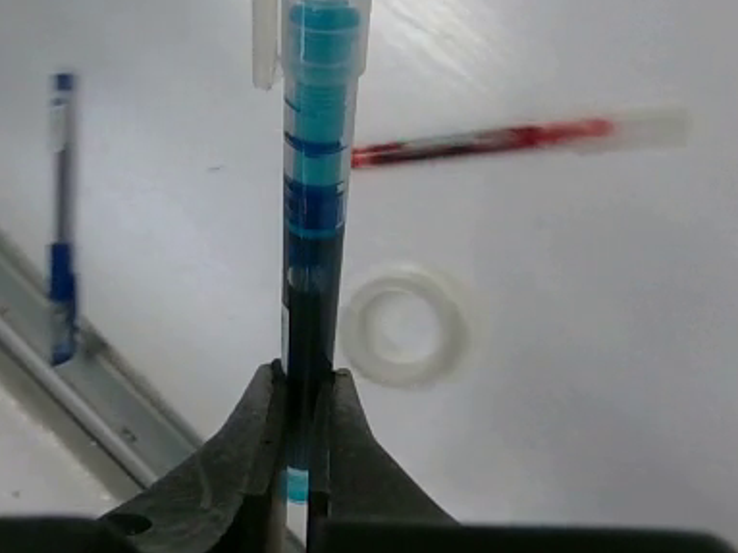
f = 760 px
Estimate how far from the lens the light-blue pen located at (316, 118) is. Reply in plain English.
That's 101 mm.

What's the z-distance of the spot at (665, 214) from the camera? Reply in plain English.
Somewhere near 322 mm.

Where along the depth axis is the spot at (636, 417), counting from the camera? Reply in plain English.
Depth: 340 mm.

How far is the spot at (584, 349) from the light-blue pen located at (316, 118)? Reply in plain English.
About 265 mm apart.

Let me know the depth of the spot at (93, 359). Reply in plain English.
The camera is 393 mm from the spot at (93, 359).

